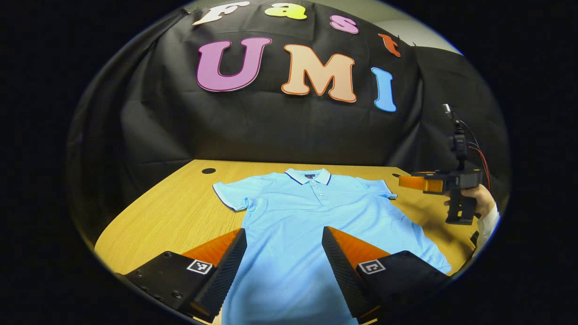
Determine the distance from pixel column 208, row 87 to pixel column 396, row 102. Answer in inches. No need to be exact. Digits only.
36

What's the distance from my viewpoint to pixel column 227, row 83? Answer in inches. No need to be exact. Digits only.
19

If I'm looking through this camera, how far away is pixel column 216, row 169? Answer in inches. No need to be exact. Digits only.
21

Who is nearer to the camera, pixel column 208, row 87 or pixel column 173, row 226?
pixel column 173, row 226

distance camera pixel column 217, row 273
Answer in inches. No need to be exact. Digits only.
2

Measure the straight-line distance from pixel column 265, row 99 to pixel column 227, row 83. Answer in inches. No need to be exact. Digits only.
7

